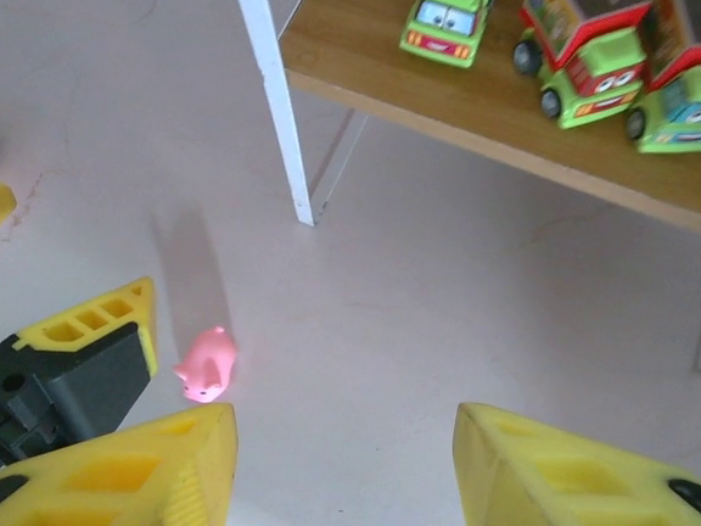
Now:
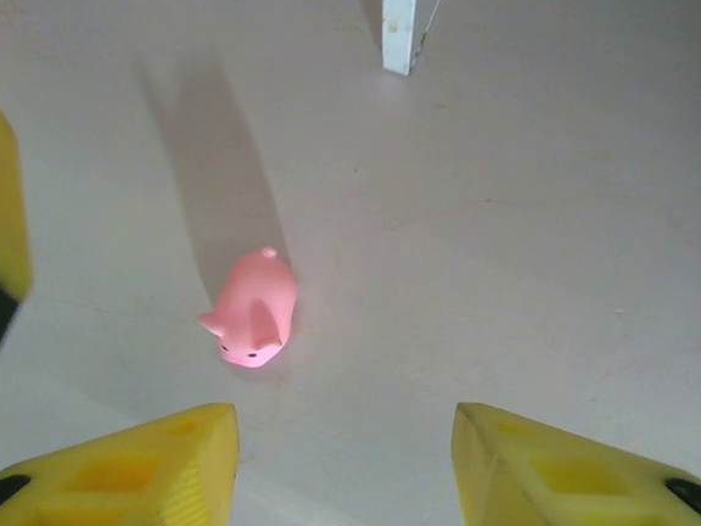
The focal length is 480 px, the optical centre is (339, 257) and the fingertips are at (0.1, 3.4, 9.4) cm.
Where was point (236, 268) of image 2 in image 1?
[198, 338]
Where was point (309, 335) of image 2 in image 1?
[241, 384]
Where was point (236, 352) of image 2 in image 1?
[193, 391]
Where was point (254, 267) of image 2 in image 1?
[209, 338]
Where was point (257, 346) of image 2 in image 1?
[206, 386]
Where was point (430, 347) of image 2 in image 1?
[319, 395]
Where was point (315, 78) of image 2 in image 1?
[258, 224]
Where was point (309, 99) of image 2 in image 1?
[253, 237]
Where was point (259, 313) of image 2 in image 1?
[210, 366]
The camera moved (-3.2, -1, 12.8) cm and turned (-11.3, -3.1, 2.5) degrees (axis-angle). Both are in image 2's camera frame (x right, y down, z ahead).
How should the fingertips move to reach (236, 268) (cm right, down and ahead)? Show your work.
In image 1: (198, 338)
Lens distortion: small, but the point shifts too little to triangulate reliably
Depth ≈ 18.5 cm
Right of the camera = (x - centre x) * depth / focal length = (236 - 339) * 18.5 / 480 = -4.0 cm
Down from the camera = (y - centre y) * depth / focal length = (268 - 257) * 18.5 / 480 = 0.4 cm
Offset = (right, down, depth) - fingertips = (-4.0, 0.4, 18.5) - (0.1, 3.4, 9.4) = (-4.1, -3.0, 9.1) cm
Is that point where the fingertips would close? no
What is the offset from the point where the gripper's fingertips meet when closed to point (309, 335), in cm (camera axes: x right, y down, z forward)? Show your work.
In image 1: (241, 384)
Lens distortion: small
With the camera's turn undone = (241, 384) rotated by (11.3, 3.1, -2.5) degrees = (274, 289)
Shift in y = 289 - 335 = -46 px
Pixels from centre = 289 - 257 = 32 px
Depth = (focal length * move down - pixels from centre * move ahead) / shift = (480 * (-1) - 32 * 12.8) / (-46) = (-480 - 409.6) / (-46) = -889.6 / (-46) = 19.3 cm
Right of the camera = (x - centre x) * depth / focal length = (309 - 339) * 19.3 / 480 = -1.2 cm
Down from the camera = (y - centre y) * depth / focal length = (335 - 257) * 19.3 / 480 = 3.1 cm
Offset = (right, down, depth) - fingertips = (-1.2, 3.1, 19.3) - (0.1, 3.4, 9.4) = (-1.3, -0.3, 9.9) cm
Is that point where the fingertips would close? no
